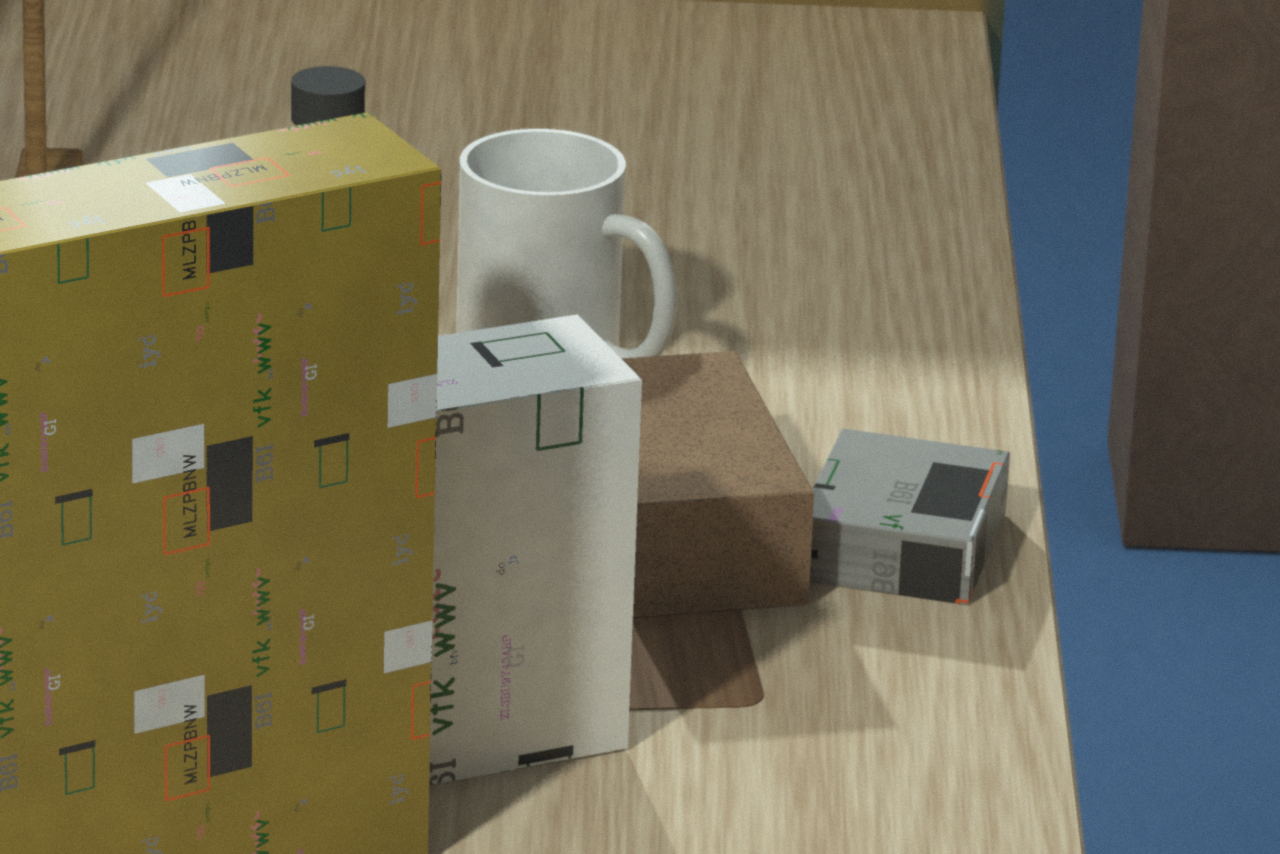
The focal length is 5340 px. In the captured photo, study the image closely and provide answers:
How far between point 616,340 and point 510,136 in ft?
0.343

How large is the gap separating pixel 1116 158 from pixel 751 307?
6.783ft

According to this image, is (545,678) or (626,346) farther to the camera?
(626,346)

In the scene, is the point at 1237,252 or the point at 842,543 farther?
the point at 1237,252

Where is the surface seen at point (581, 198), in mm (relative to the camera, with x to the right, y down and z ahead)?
(-26, -102, 2373)

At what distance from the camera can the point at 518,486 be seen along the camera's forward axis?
2.073m

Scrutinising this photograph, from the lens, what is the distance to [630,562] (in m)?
2.110

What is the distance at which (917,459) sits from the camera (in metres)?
2.323

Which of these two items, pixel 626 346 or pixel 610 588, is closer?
pixel 610 588

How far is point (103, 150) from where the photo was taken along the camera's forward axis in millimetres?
2674

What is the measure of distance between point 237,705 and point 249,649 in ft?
0.076

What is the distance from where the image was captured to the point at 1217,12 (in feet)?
12.212

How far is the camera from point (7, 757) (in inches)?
76.53

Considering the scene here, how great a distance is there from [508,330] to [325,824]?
0.216 m

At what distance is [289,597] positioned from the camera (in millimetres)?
1979

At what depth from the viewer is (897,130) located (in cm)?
273.2

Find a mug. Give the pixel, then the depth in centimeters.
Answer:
(552,237), 237.7 centimeters

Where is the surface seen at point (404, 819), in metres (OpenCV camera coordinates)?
(-0.090, 0.151, 2.050)
